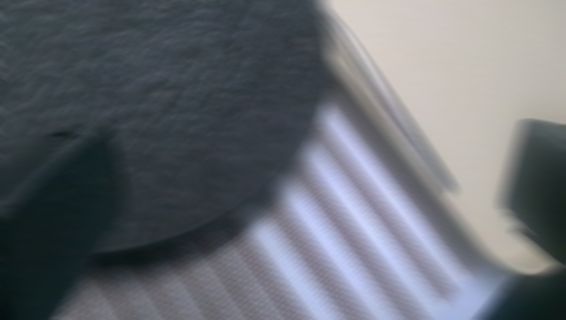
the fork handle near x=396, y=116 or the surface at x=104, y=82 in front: the surface at x=104, y=82
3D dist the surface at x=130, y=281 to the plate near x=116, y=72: 0.092 meters
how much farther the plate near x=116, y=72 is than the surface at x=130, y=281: 0.024 meters
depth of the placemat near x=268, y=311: 0.160 meters
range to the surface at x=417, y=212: 0.202 meters
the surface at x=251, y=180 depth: 0.158 meters
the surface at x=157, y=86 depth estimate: 0.176 meters
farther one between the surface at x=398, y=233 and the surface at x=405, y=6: the surface at x=405, y=6
